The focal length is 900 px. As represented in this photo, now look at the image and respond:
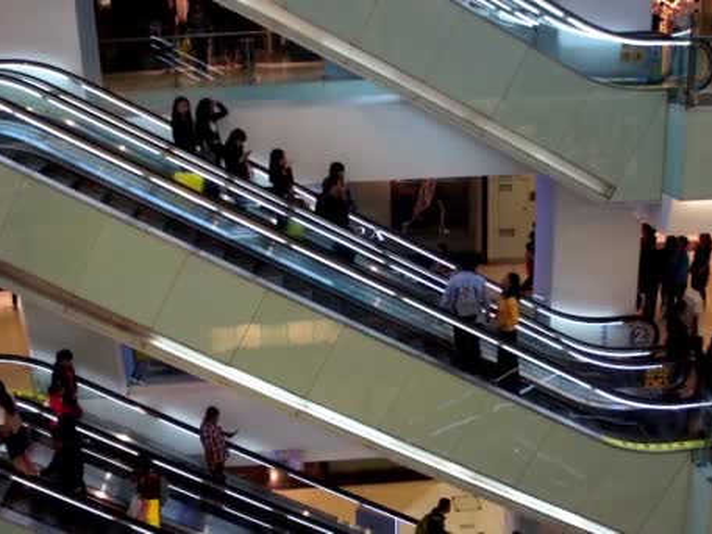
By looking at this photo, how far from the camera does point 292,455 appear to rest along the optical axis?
11.8 m

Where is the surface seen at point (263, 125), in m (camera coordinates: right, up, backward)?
(-1.14, 1.74, -11.08)

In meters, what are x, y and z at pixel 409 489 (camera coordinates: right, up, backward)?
(0.92, -3.82, -15.41)

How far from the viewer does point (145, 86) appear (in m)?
11.8

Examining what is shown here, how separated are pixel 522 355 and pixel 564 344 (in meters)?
1.69

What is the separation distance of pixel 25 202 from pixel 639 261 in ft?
28.2

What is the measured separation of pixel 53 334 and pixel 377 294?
15.3ft

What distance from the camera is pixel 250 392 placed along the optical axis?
8.74 metres

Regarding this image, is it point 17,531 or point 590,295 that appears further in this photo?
point 590,295

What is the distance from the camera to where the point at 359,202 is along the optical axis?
771 inches

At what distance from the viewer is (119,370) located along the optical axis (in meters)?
11.5

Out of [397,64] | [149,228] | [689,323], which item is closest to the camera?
[149,228]

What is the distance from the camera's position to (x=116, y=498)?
953cm

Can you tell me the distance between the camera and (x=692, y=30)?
944 centimetres

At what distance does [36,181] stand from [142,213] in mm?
1152

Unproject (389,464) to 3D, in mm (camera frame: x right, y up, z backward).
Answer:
(593, -3486, -15856)

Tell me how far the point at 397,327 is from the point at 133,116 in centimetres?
423

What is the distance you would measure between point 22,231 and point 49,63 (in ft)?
12.0

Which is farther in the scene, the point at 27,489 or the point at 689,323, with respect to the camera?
the point at 689,323

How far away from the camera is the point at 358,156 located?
1118 centimetres

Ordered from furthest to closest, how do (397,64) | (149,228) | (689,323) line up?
1. (689,323)
2. (397,64)
3. (149,228)

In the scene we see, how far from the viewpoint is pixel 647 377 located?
33.7ft
